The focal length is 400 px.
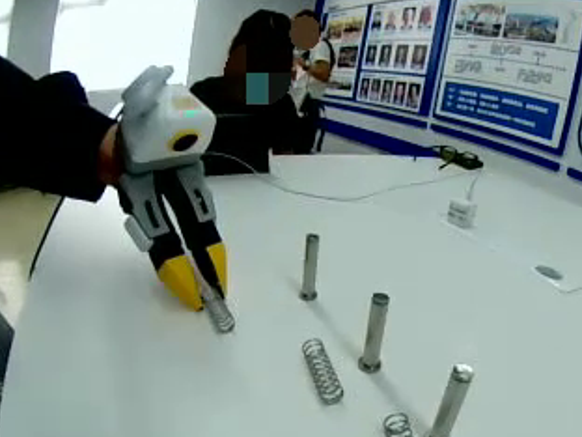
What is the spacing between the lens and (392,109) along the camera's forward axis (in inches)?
131.09

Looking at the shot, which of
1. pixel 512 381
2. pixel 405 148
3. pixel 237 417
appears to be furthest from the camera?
pixel 405 148

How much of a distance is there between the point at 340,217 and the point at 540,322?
311 millimetres

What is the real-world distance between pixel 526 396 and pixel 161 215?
0.320 m

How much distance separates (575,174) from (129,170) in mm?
2309

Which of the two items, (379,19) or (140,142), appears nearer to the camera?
(140,142)

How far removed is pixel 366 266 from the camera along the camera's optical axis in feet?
1.350

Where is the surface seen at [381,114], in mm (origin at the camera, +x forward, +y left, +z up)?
(3495, -786, 976)

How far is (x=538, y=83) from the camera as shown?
199.4cm

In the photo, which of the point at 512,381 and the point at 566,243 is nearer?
the point at 512,381

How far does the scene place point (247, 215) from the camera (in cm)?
55.0

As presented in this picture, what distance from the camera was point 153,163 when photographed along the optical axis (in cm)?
31.6

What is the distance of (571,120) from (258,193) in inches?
81.33

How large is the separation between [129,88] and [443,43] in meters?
3.017

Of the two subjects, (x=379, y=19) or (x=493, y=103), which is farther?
(x=379, y=19)

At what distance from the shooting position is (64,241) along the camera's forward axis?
45.6 centimetres

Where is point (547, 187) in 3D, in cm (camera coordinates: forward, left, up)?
(201.3, -151.7, 24.9)

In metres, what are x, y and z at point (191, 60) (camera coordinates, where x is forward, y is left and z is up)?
(4.352, 1.266, 1.888)

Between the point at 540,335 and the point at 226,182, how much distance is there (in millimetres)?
569

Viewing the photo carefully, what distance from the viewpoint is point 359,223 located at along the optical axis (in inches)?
21.14

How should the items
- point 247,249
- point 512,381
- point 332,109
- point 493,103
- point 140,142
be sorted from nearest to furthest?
point 512,381 → point 140,142 → point 247,249 → point 493,103 → point 332,109

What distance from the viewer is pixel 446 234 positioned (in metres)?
0.526

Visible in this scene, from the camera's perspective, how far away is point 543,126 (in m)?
1.994
